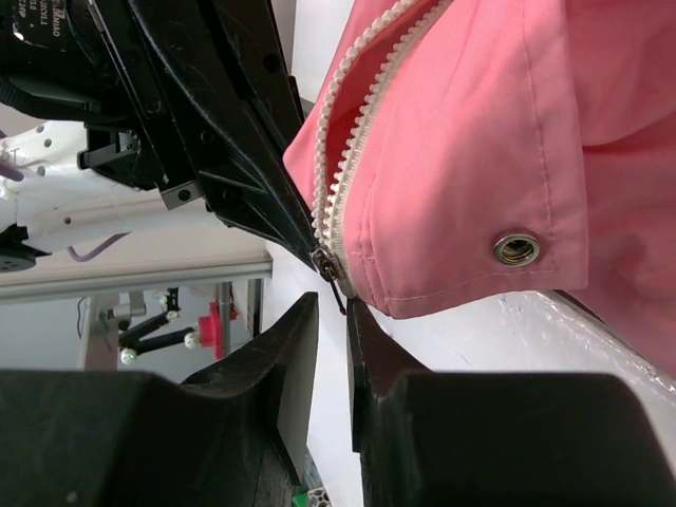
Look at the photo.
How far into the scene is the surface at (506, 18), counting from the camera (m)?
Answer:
approx. 0.098 metres
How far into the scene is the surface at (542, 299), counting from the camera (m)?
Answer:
approx. 0.253 metres
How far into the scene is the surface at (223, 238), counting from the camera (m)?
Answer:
approx. 0.801 metres
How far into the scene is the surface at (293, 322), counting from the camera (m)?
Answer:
approx. 0.113 metres
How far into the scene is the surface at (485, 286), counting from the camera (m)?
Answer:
approx. 0.124 metres
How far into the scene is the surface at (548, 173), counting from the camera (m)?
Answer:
approx. 0.103 metres
